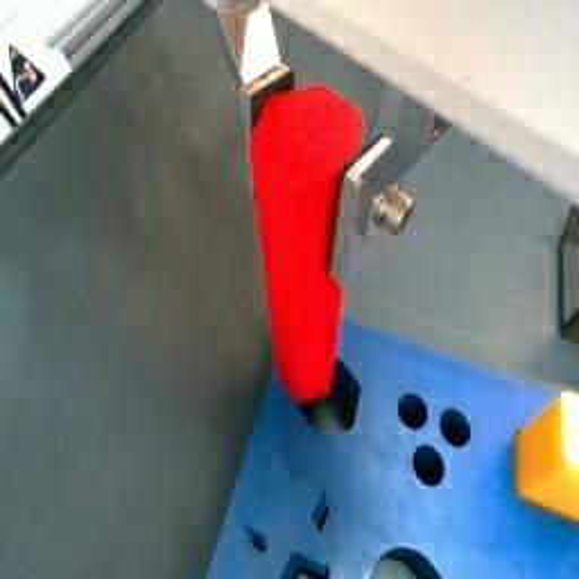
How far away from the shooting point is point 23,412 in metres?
0.182

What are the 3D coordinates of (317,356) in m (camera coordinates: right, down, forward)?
(0.019, 0.026, 0.192)

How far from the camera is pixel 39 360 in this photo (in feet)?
0.620

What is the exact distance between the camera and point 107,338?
0.212 metres

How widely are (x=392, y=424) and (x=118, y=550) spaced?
0.174 metres

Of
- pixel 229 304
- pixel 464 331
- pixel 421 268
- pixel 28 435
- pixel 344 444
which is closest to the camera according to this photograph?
pixel 28 435

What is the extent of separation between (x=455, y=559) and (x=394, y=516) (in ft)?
0.113

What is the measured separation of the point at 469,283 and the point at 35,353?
1.102ft

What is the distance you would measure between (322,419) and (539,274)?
0.228 m

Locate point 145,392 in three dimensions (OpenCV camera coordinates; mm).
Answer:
(-86, 48, 223)

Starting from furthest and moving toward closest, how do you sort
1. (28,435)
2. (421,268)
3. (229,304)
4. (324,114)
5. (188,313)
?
(421,268)
(229,304)
(188,313)
(28,435)
(324,114)

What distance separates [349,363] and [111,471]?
0.158 metres

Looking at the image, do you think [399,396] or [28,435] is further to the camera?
[399,396]

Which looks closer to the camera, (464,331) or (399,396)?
(399,396)

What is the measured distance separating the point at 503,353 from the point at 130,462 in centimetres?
29.0

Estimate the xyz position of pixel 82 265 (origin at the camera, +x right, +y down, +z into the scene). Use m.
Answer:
(-0.118, -0.012, 0.208)

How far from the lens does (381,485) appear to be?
212 millimetres

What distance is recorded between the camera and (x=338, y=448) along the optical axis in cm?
22.3

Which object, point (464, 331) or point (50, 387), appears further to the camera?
point (464, 331)

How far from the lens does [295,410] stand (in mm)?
236

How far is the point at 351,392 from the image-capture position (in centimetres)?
25.7

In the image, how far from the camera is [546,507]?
19.8 cm

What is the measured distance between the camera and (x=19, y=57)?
0.323m
